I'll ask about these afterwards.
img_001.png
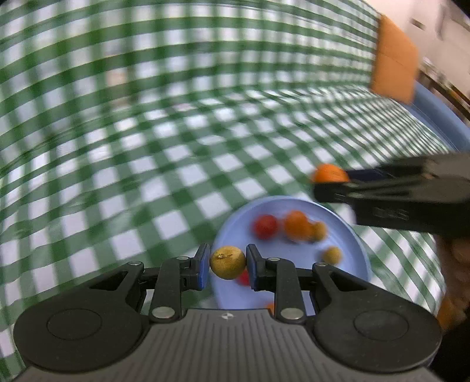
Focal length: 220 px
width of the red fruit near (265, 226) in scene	1.4 inches.
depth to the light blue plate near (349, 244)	10.4 inches.
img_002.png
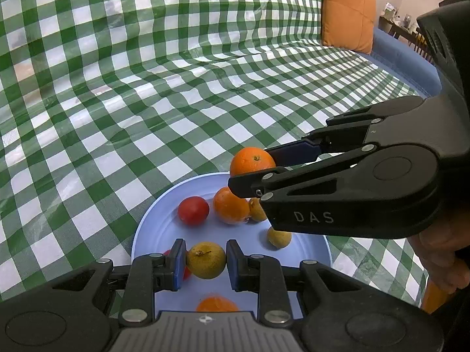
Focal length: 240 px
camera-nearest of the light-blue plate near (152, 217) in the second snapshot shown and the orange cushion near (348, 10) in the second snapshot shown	The light-blue plate.
